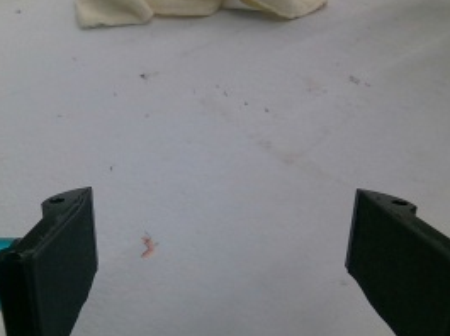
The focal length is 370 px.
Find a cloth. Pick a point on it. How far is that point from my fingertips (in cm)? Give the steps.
Where the fingertips would meet: pixel (218, 217), depth ≈ 11.4 cm
Cloth: pixel (107, 7), depth ≈ 30.9 cm
Forward = object depth − fingertip depth = 30.9 − 11.4 = 19.5 cm
Right of the fingertips ≈ -7.6 cm
Down from the fingertips ≈ -16.4 cm
Distance = √(forward² + right² + down²) = √(19.5² + (-7.6)² + (-16.4)²) = 26.6 cm
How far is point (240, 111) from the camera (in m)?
0.234
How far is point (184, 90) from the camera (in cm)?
24.7
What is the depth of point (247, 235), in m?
0.175
